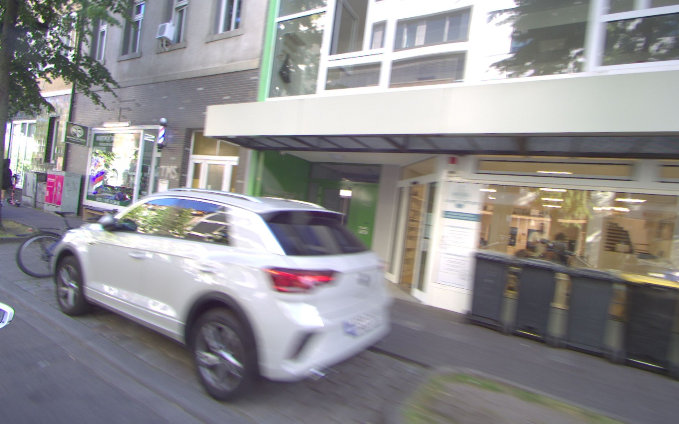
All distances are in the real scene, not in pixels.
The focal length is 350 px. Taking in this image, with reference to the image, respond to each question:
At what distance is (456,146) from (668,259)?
779cm

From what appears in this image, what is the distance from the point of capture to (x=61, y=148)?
1380cm

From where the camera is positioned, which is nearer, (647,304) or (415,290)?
(647,304)

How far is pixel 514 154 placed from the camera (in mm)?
5251

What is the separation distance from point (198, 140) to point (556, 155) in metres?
9.03

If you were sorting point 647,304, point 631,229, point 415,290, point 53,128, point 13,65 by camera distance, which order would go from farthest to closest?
point 631,229 → point 53,128 → point 13,65 → point 415,290 → point 647,304

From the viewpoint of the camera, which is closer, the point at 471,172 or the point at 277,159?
the point at 471,172

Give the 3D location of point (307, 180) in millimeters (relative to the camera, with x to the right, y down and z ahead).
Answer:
(-920, -1099, 9719)

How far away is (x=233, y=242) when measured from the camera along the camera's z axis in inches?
110

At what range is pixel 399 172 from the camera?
835 cm

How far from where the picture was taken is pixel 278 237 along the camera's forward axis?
2.58 metres

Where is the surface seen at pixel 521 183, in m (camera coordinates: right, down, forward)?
(2.81, -0.56, 5.43)

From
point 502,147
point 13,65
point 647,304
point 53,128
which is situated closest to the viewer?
point 647,304

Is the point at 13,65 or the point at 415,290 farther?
the point at 13,65

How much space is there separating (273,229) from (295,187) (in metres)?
6.70

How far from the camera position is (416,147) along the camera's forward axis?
6.13 meters

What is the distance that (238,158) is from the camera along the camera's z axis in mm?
8915

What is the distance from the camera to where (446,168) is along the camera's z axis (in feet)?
19.7

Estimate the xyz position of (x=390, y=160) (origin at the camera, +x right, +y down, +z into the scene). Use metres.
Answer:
(1.11, -1.32, 7.89)

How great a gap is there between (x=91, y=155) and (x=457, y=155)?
42.1 ft

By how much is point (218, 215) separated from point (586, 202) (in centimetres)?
1249

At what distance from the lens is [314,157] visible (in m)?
8.93

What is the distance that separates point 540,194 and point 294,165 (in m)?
5.84
